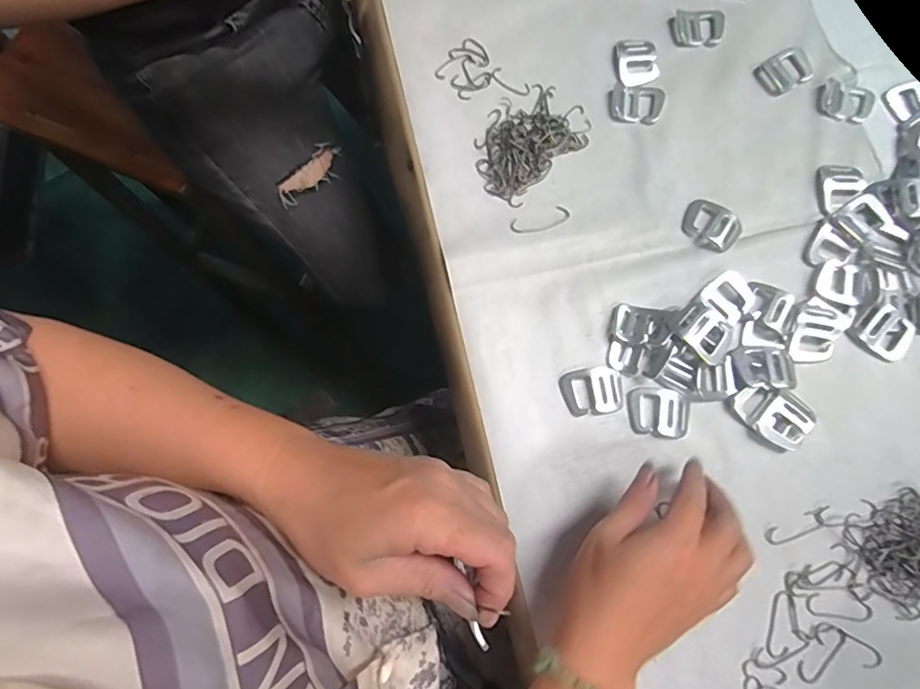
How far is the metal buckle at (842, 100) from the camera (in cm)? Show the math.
Opposite edges: (817, 92), (871, 110)
Real size ≈ 4.9 cm
Size in pixels = √((871 - 817)² + (110 - 92)²) = 57 px
Focal length ≈ 520 px
Distance = focal length · real size / size in pixels = 520 · 4.9 / 57 = 44.7 cm
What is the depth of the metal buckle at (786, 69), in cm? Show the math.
Opposite edges: (759, 84), (808, 59)
Real size ≈ 4.8 cm
Size in pixels = √((808 - 759)² + (84 - 59)²) = 55 px
Distance = focal length · real size / size in pixels = 520 · 4.8 / 55 = 45.4 cm
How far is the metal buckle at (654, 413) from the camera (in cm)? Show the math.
Opposite edges: (627, 410), (690, 410)
Real size ≈ 4.7 cm
Size in pixels = 690 - 627 = 63 px
Distance = focal length · real size / size in pixels = 520 · 4.7 / 63 = 38.8 cm
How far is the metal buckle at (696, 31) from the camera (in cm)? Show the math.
Opposite edges: (669, 28), (724, 29)
Real size ≈ 4.9 cm
Size in pixels = √((724 - 669)² + (29 - 28)²) = 55 px
Distance = focal length · real size / size in pixels = 520 · 4.9 / 55 = 46.3 cm
